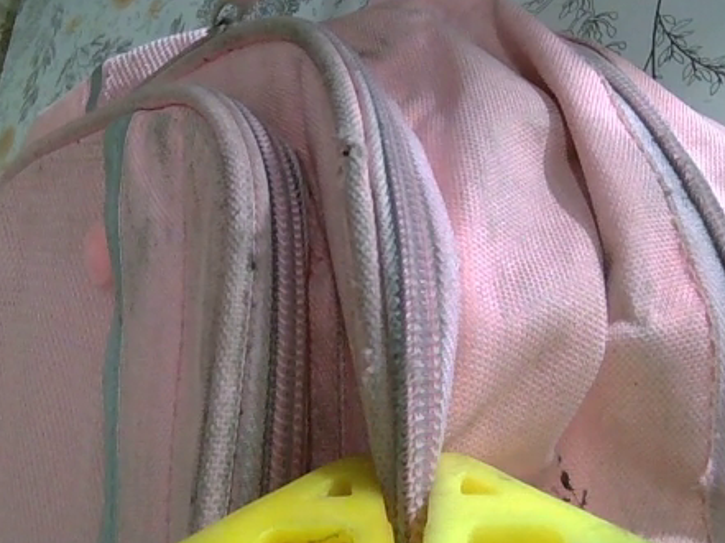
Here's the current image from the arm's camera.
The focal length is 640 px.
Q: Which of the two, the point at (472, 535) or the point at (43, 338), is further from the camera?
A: point at (43, 338)
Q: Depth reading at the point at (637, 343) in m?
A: 0.107
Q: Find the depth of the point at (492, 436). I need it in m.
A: 0.104
